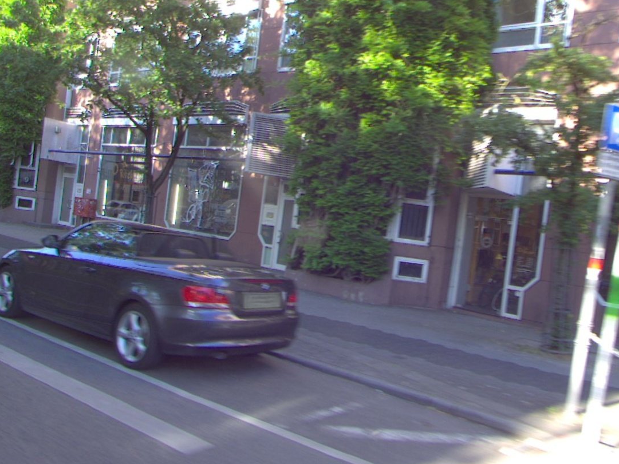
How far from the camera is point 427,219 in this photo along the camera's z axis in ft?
40.9

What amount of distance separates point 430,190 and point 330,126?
2.78 metres

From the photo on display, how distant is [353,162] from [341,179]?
0.49 m

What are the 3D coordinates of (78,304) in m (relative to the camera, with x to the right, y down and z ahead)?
(-2.40, 0.74, 6.27)

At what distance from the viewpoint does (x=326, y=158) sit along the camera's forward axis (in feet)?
43.2

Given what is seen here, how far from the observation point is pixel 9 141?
25569 mm

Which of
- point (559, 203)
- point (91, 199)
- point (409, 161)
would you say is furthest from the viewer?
point (91, 199)

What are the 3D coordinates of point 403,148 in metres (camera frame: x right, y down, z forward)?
(2.04, -1.72, 11.95)

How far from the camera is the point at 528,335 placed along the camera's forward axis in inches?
417

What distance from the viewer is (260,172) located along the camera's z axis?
1613 cm

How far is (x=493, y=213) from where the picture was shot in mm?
13916

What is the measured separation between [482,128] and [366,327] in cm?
363

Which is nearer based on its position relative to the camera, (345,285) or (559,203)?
(559,203)

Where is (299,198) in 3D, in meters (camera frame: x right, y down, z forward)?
(-0.20, -0.77, 13.80)

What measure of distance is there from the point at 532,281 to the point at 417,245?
11.5 feet

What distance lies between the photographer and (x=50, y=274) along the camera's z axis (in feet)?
22.2

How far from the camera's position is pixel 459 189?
1278 cm

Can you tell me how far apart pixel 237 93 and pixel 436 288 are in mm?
9879

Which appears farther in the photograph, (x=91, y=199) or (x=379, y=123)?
(x=91, y=199)

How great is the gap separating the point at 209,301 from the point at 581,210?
5634 millimetres

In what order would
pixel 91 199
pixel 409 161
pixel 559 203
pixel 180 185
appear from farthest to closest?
1. pixel 91 199
2. pixel 180 185
3. pixel 409 161
4. pixel 559 203

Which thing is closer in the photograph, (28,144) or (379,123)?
(379,123)

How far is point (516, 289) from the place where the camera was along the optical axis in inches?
473
